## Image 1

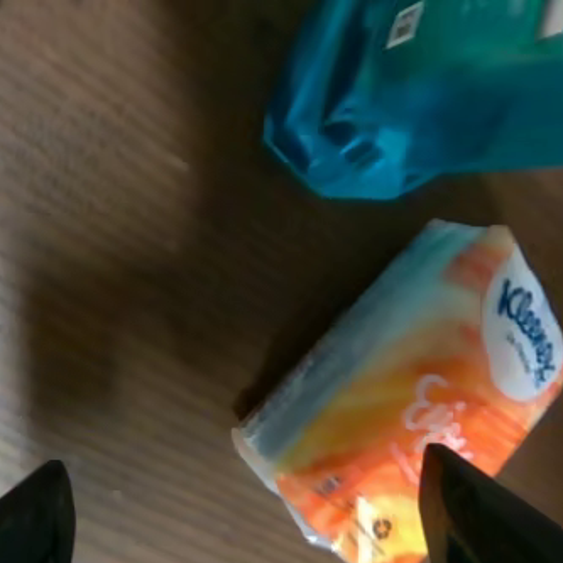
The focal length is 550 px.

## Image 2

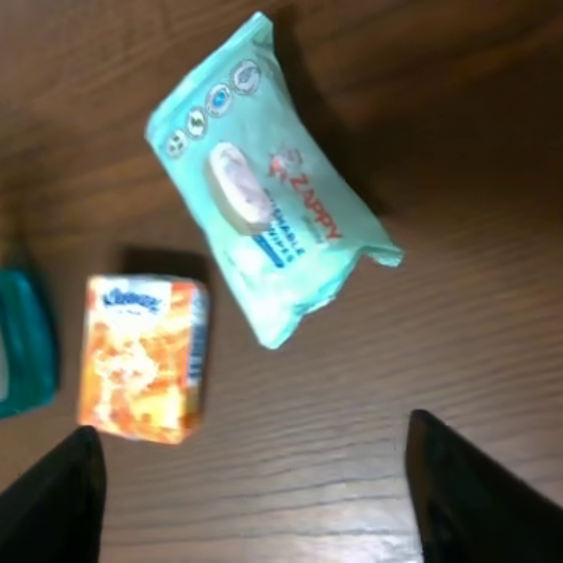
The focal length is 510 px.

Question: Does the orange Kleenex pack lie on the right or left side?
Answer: left

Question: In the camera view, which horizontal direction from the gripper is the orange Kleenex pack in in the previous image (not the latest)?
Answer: right

